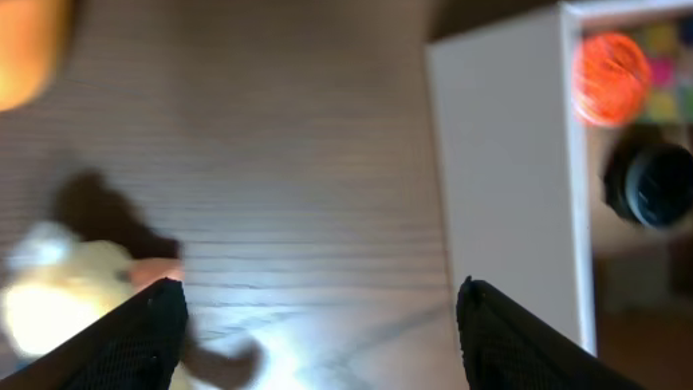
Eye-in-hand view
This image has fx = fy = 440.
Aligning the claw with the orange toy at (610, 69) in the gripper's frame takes sixteen centimetres to the right and one centimetre up.
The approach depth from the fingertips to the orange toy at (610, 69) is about sixteen centimetres.
